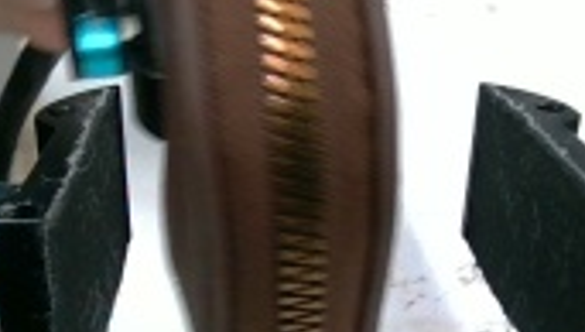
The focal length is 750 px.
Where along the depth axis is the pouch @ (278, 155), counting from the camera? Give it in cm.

The depth is 10.5 cm.

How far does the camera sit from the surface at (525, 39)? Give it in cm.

Roughly 43.5 cm.

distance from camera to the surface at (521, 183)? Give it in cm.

Roughly 9.7 cm from the viewpoint.

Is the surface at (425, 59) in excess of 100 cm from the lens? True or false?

False.

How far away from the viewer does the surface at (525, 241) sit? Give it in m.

About 0.096 m.

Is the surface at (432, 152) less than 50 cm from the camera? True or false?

True.

